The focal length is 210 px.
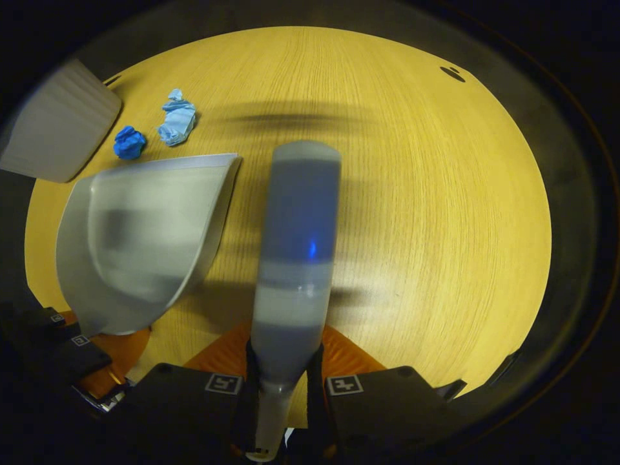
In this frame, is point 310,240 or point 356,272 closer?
point 310,240

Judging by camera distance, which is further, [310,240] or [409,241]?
[409,241]

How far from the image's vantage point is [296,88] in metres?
0.190

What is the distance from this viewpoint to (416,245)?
0.560ft

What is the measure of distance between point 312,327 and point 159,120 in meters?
0.320

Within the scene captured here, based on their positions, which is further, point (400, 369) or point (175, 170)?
point (175, 170)

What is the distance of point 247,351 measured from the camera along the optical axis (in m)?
0.090

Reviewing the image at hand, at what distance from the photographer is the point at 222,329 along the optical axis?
158mm

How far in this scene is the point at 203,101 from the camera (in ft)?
0.617

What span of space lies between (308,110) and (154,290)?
0.877 ft

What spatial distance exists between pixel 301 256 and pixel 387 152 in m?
0.160

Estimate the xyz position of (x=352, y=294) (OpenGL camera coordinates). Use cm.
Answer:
(3.7, -5.8, -16.5)

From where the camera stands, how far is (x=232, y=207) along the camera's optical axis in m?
0.172

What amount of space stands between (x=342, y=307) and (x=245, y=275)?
0.089 m

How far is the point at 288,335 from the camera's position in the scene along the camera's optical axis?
8.6cm

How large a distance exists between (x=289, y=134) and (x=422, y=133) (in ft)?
0.498

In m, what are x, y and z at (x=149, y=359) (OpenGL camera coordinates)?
(-0.192, -0.181, -0.148)

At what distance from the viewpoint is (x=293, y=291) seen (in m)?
0.088

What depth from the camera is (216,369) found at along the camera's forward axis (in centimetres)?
6.9

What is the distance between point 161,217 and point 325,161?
0.570 ft

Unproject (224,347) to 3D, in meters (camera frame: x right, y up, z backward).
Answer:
(-0.046, -0.073, -0.092)
